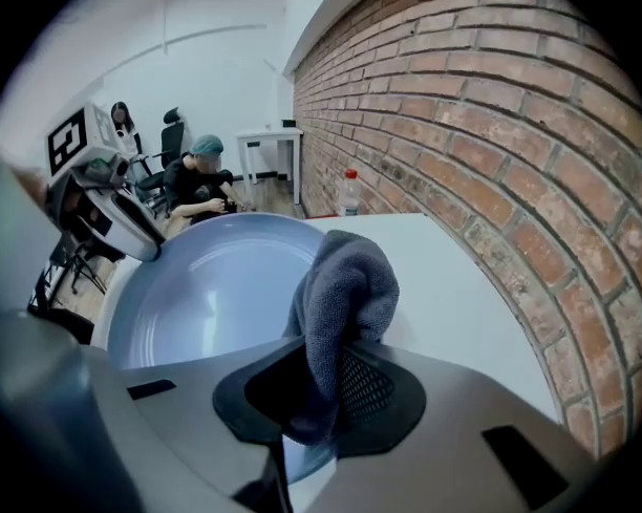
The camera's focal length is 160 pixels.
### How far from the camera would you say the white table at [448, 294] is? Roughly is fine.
About 0.18 metres.

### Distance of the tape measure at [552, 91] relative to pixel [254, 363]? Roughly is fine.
Not found.

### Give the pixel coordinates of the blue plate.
[208, 294]

